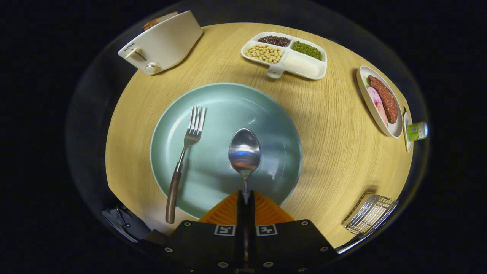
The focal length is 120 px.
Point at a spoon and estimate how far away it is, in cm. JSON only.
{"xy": [244, 149], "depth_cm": 15.4}
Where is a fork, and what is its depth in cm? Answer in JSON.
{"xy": [196, 113], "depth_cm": 16.7}
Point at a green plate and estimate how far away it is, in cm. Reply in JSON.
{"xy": [241, 107], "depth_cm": 16.5}
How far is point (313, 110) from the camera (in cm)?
16.5
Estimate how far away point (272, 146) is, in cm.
15.5
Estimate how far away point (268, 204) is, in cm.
10.4
